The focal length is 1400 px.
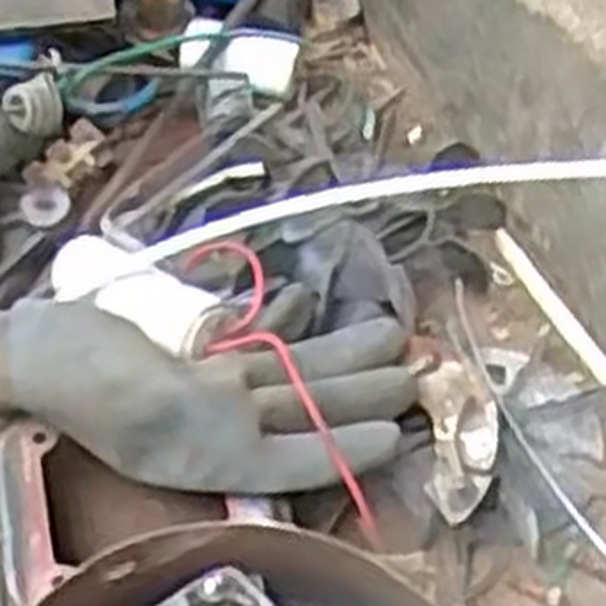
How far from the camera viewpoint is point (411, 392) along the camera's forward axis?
629 millimetres

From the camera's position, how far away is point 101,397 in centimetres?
58.7

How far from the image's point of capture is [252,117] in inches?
29.85

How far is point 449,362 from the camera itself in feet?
2.087

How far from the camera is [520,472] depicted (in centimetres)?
63.2

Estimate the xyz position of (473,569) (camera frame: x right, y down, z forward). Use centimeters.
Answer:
(7.5, 11.6, 61.8)

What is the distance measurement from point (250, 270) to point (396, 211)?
9.6cm

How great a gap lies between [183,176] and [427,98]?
14.1 cm

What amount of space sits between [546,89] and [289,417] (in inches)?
7.84

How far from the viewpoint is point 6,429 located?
620 mm

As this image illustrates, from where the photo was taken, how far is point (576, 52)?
0.617m

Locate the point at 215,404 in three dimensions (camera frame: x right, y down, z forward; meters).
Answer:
(-0.035, 0.041, 0.576)

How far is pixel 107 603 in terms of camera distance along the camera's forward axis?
1.724 feet

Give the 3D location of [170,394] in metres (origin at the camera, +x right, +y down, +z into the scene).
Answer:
(-0.053, 0.037, 0.581)

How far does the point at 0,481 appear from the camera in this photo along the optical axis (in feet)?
2.003
